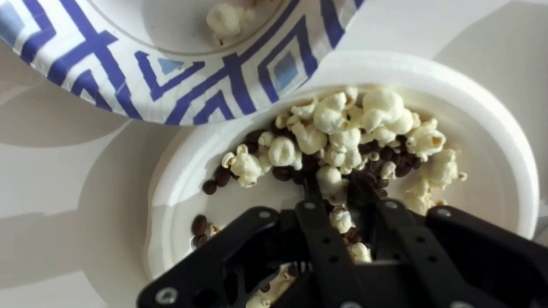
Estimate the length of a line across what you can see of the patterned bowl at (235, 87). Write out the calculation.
Actual size ≈ 10.9 cm
Edges: (25, 62), (320, 62)
Size in pixels = 320 - 25 = 295 px
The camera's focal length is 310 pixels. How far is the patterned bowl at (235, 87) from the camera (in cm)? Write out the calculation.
Distance from the camera = focal length · actual size / size in pixels = 310 · 10.9 / 295 = 11.5 cm
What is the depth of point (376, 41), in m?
0.151
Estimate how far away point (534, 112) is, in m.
0.167
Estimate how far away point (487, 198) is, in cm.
17.4
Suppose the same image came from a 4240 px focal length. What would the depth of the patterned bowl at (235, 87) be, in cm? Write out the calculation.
Distance from the camera = focal length · actual size / size in pixels = 4240 · 10.9 / 295 = 156.7 cm
